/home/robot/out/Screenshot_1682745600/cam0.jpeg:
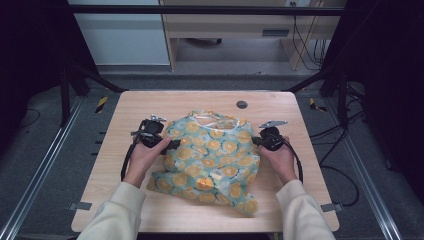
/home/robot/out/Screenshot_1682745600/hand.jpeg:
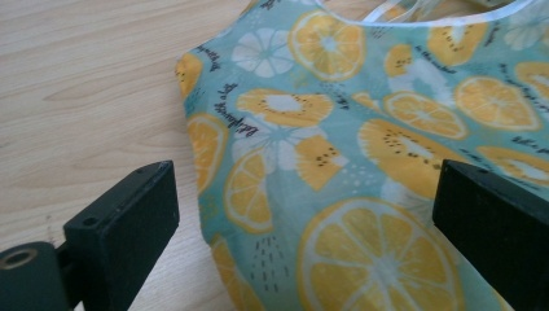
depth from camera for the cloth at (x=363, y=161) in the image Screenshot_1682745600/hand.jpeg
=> about 10.5 cm
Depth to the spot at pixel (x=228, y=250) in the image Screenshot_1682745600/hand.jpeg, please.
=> about 10.1 cm
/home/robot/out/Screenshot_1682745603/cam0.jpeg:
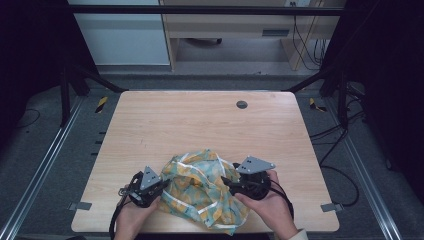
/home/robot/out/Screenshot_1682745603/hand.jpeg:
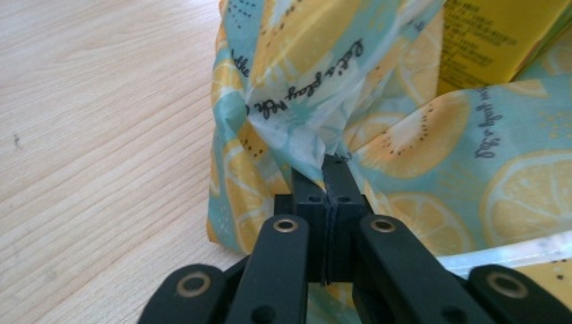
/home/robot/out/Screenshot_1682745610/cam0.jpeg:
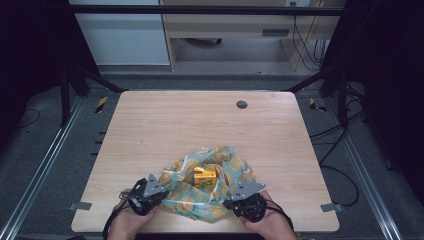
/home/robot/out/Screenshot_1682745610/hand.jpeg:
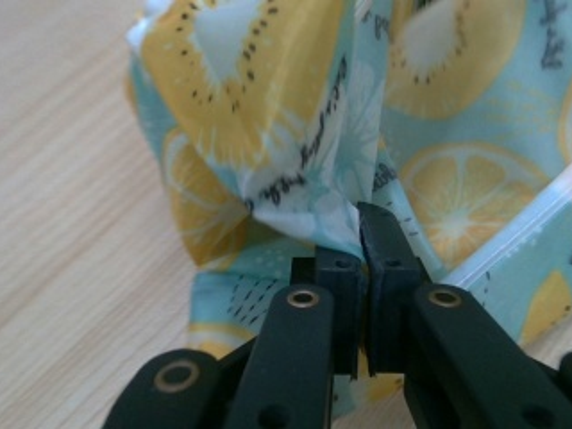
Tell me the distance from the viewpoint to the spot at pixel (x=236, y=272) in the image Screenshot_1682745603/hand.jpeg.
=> about 6.8 cm
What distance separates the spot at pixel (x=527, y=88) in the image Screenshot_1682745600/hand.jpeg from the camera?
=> about 18.9 cm
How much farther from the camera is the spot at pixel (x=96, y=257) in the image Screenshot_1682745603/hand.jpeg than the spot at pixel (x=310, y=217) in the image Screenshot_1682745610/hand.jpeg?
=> 5.3 cm
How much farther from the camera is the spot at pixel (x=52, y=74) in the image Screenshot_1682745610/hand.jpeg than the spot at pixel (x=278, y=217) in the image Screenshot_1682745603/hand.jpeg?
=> 11.0 cm
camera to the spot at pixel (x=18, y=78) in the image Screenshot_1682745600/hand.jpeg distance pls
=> about 19.2 cm
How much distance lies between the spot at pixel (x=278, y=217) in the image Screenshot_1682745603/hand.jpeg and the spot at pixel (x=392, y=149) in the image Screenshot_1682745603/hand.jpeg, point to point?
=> about 9.2 cm
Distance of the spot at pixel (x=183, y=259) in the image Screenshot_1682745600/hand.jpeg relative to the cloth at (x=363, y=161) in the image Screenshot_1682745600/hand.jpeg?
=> about 11.5 cm
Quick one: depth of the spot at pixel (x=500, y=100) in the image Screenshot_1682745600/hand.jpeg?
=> about 18.2 cm
